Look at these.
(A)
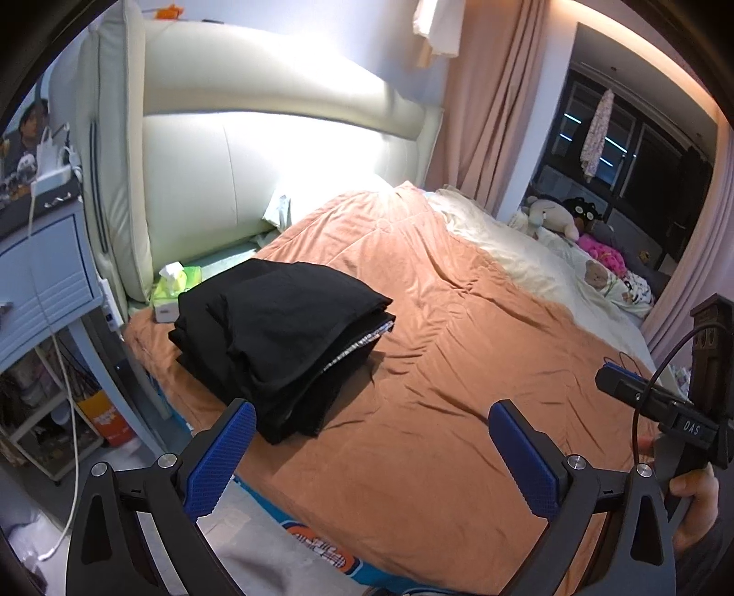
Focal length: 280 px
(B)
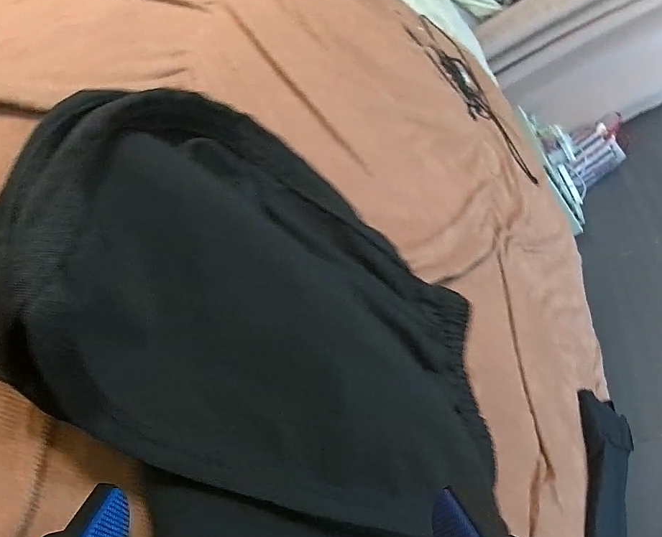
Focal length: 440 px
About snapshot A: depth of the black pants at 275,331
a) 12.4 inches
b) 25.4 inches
a) 12.4 inches
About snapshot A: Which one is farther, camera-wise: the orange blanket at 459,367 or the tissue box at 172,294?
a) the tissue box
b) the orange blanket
b) the orange blanket
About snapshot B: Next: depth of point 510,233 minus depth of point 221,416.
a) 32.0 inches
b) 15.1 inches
b) 15.1 inches
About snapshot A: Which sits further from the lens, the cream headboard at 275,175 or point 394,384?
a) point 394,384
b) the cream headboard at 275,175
b) the cream headboard at 275,175
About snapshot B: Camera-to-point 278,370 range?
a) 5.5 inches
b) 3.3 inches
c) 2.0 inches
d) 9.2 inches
a) 5.5 inches
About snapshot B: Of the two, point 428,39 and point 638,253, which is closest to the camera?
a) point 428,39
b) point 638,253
a) point 428,39
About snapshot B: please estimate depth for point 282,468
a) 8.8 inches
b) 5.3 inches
b) 5.3 inches
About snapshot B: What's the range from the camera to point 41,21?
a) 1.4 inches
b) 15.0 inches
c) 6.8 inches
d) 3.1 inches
c) 6.8 inches
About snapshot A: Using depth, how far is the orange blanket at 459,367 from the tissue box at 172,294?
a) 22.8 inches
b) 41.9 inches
a) 22.8 inches
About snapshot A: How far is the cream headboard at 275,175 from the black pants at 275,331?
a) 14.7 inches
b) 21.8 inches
b) 21.8 inches
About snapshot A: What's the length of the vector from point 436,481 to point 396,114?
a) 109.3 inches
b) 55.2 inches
b) 55.2 inches
